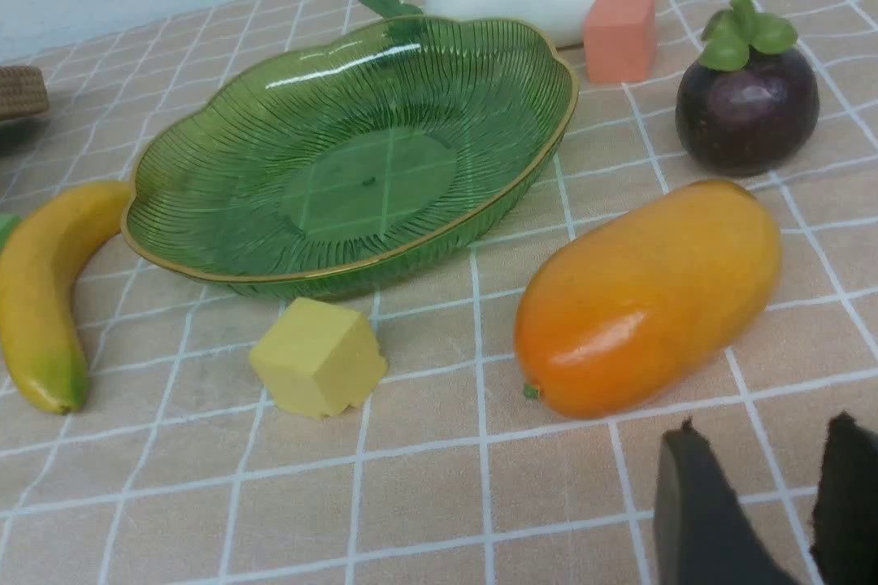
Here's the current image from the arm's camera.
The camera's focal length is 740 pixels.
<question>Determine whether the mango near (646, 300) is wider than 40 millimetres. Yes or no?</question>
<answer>Yes.</answer>
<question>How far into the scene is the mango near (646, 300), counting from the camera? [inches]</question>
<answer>9.5 inches.</answer>
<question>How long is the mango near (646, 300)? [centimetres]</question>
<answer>10.8 centimetres.</answer>
